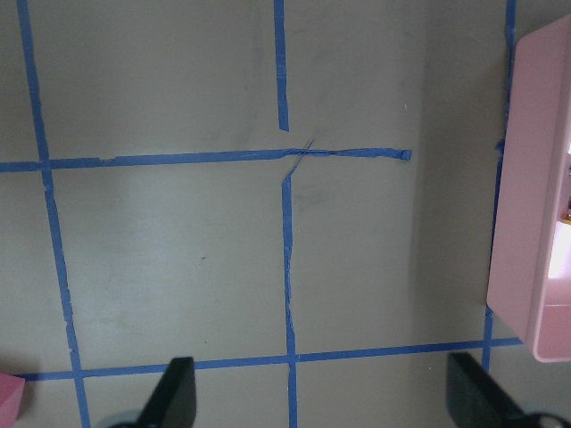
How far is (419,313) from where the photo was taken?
475 mm

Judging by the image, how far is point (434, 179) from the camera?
0.446 meters

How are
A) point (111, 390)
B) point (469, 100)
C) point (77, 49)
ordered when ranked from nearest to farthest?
point (77, 49) → point (469, 100) → point (111, 390)

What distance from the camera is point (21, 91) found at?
1.317ft

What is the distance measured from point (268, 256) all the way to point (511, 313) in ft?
0.845

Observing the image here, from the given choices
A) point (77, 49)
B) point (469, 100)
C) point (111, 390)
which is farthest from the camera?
point (111, 390)

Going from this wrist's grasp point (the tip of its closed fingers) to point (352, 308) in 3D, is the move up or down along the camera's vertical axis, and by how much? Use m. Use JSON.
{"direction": "down", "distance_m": 0.047}

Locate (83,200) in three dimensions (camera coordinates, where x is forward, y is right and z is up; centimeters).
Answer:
(42.5, -20.9, 1.6)

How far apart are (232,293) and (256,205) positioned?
102 mm

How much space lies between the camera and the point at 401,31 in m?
0.415

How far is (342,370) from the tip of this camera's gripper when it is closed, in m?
0.348

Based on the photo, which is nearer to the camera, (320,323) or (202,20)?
(202,20)

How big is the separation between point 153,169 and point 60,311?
18.6cm

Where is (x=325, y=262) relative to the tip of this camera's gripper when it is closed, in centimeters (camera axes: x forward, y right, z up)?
(29.5, 3.0, 0.6)

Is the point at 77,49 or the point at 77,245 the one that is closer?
the point at 77,49

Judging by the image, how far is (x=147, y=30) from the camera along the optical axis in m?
0.399

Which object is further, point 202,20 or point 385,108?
point 385,108

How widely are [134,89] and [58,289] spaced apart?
226 millimetres

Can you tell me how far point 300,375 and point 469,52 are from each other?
0.397 meters

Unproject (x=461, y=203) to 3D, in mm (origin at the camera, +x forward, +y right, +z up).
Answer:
(453, 191, 13)

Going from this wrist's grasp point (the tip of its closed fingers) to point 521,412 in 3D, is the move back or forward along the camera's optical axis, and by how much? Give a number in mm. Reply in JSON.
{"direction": "back", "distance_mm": 47}

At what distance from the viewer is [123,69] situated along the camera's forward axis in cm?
40.4

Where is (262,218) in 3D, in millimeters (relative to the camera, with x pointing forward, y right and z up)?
(441, -26, -3)

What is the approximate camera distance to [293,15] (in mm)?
405

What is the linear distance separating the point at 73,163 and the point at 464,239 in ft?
1.386

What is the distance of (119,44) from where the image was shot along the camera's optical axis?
0.399m

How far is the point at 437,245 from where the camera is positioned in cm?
46.0
